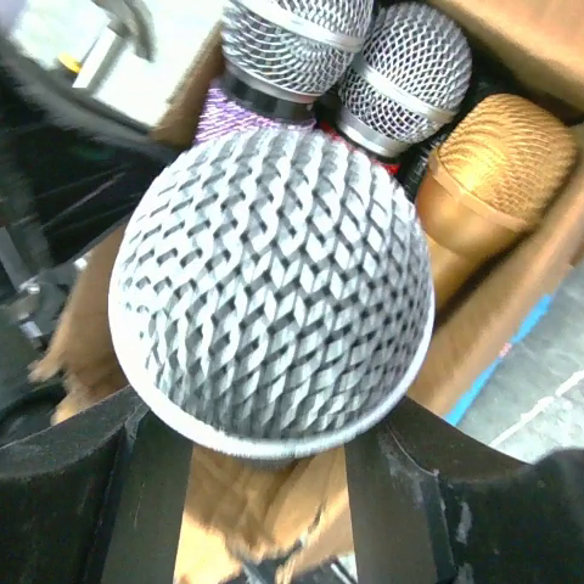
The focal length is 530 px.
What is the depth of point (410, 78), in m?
0.185
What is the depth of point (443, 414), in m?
0.210
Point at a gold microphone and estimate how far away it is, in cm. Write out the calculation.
Pixel: (501, 163)
Endpoints: (436, 151), (520, 235)
Size in pixels = √((520 − 436)² + (235 − 151)²) = 119 px
True size ≈ 4.5 cm
Distance from the camera = focal length × true size / size in pixels = 530 × 4.5 / 119 = 20.0 cm
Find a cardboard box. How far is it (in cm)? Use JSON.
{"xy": [576, 45], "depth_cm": 17.1}
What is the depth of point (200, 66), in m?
0.206
